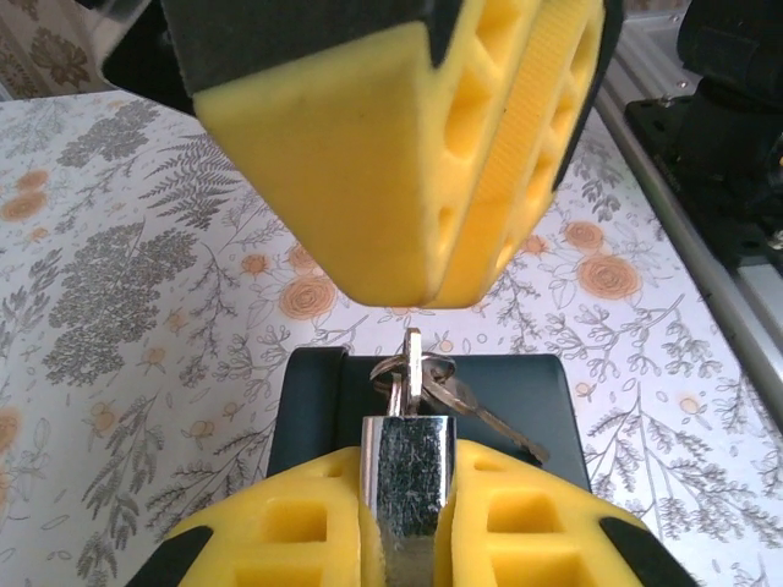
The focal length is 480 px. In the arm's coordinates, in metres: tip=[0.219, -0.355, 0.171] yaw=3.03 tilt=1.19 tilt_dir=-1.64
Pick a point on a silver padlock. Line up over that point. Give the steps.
Silver padlock: pixel (408, 489)
Going straight down, the gripper lands at: (404, 468)
Error right in the image ≈ 0.002 m
Error up in the image ≈ -0.012 m
Image right, in the arm's axes = (cos(yaw), sin(yaw)) = (cos(3.03), sin(3.03)) = (-0.994, 0.111)
Image up, in the arm's axes = (-sin(yaw), cos(yaw)) = (-0.111, -0.994)
Move = error right × image right + error up × image up = 0.002 × (-0.994, 0.111) + (-0.012) × (-0.111, -0.994) = (-0.001, 0.012) m
Target = tip + move = (0.219, -0.355) + (-0.001, 0.012) = (0.218, -0.343) m
Distance to move = √((-0.001)² + 0.012²) = 0.012 m
Lined up before moving (within 0.02 m)? 0.012 < 0.02, so yes
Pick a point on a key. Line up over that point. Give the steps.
Key: pixel (414, 357)
Going straight down, the gripper lands at: (404, 468)
Error right in the image ≈ 0.004 m
Error up in the image ≈ 0.013 m
Image right, in the arm's axes = (cos(yaw), sin(yaw)) = (cos(3.03), sin(3.03)) = (-0.994, 0.111)
Image up, in the arm's axes = (-sin(yaw), cos(yaw)) = (-0.111, -0.994)
Move = error right × image right + error up × image up = 0.004 × (-0.994, 0.111) + 0.013 × (-0.111, -0.994) = (-0.005, -0.012) m
Target = tip + move = (0.219, -0.355) + (-0.005, -0.012) = (0.214, -0.367) m
Distance to move = √((-0.005)² + (-0.012)²) = 0.013 m
Lined up before moving (within 0.02 m)? 0.013 < 0.02, so yes
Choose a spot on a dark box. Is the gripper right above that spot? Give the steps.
Dark box: pixel (514, 385)
Going straight down, the gripper lands at: (404, 468)
Error right in the image ≈ 0.027 m
Error up in the image ≈ 0.028 m
Image right, in the arm's axes = (cos(yaw), sin(yaw)) = (cos(3.03), sin(3.03)) = (-0.994, 0.111)
Image up, in the arm's axes = (-sin(yaw), cos(yaw)) = (-0.111, -0.994)
Move = error right × image right + error up × image up = 0.027 × (-0.994, 0.111) + 0.028 × (-0.111, -0.994) = (-0.030, -0.025) m
Target = tip + move = (0.219, -0.355) + (-0.030, -0.025) = (0.189, -0.380) m
Distance to move = √((-0.030)² + (-0.025)²) = 0.039 m
Lined up (within 0.02 m)? 0.039 ≥ 0.02, so no
